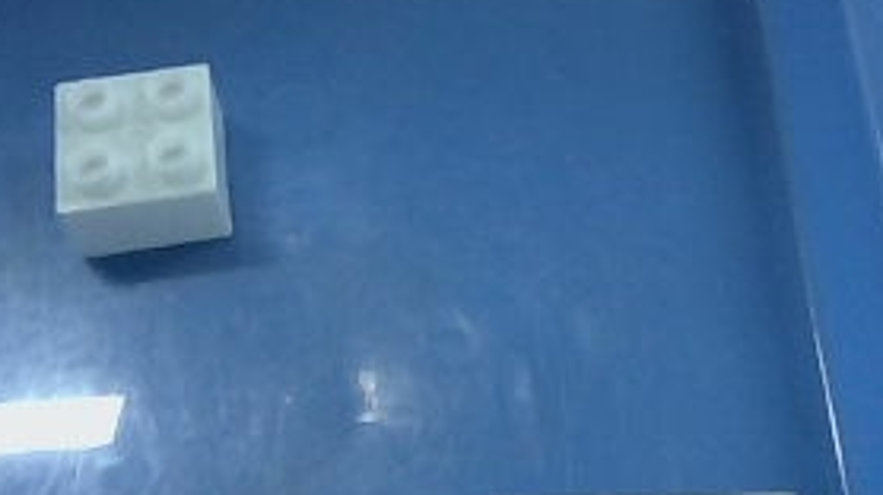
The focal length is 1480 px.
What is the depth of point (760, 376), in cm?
30.0
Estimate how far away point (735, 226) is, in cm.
31.8
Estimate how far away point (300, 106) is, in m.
0.333
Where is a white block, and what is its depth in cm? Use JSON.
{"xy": [141, 182], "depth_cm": 29.9}
